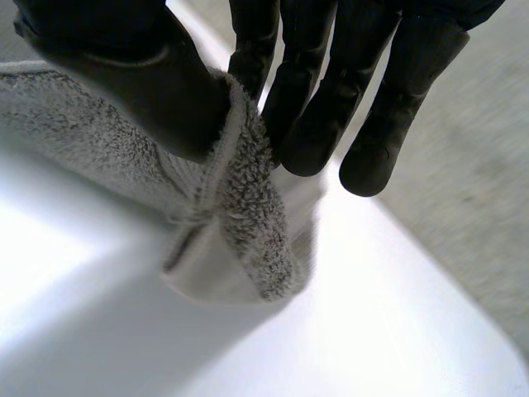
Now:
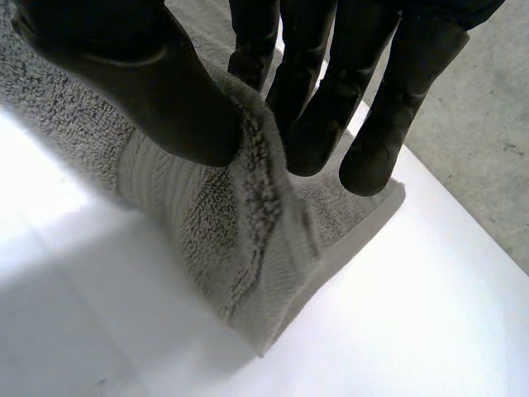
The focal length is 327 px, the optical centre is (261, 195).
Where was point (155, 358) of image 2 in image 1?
out of view
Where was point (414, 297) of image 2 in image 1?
[366, 372]
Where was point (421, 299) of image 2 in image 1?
[373, 374]
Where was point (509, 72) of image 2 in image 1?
[464, 129]
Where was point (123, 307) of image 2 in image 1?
out of view
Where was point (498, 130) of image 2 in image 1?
[457, 182]
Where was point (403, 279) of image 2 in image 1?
[356, 352]
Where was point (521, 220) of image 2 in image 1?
[484, 270]
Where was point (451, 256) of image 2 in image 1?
[412, 316]
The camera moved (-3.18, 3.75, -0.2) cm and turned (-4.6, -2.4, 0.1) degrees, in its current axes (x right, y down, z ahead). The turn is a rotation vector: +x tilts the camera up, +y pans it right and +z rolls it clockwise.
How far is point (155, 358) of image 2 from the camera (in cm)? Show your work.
Match in image 1: out of view, so can't triangulate
Estimated depth ≈ 13.7 cm
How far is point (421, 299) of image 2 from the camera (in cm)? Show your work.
Match in image 1: (373, 374)
Lens distortion: small
Without the rotation = (373, 374) rotated by (4.6, 2.4, -0.1) degrees = (384, 343)
Shift in y = 343 - 299 = 44 px
Pixels from centre = 343 - 195 = 148 px
Depth = (focal length · move down - pixels from centre · move ahead) / shift = (327 · 3.75 - 148 · (-0.2)) / 44 = (1226.25 - (-29.6)) / 44 = 1255.85 / 44 = 28.5 cm
